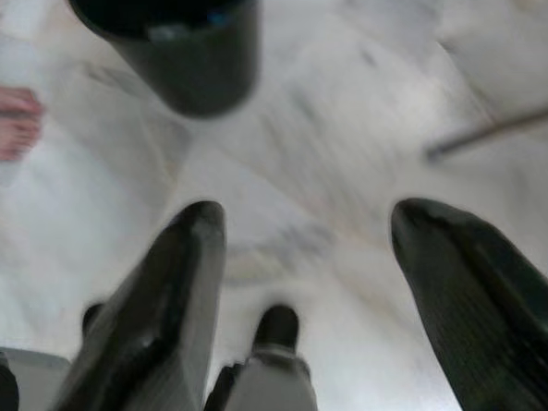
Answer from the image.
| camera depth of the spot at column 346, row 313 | 67 centimetres |
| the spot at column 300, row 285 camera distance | 68 centimetres |
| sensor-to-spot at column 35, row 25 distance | 86 centimetres |
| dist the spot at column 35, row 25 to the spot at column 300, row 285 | 85 centimetres |
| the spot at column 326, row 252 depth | 69 centimetres |
